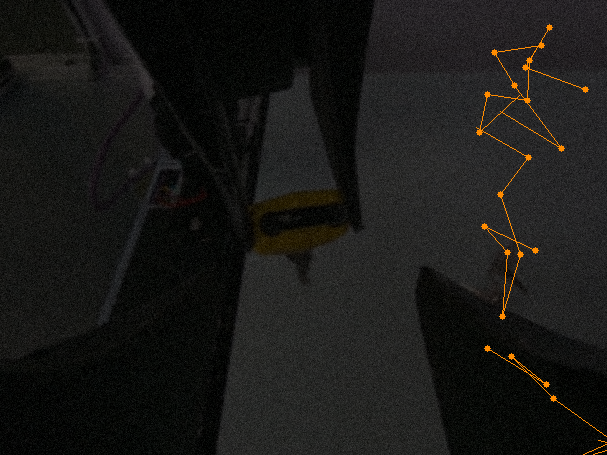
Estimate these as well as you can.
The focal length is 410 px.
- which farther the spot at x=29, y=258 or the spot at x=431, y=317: the spot at x=29, y=258
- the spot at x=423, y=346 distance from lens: 39.2 cm
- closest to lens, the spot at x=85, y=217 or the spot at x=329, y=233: the spot at x=329, y=233
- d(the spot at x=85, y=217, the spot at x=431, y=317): 50.7 cm
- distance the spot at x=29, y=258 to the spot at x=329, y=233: 45.4 cm
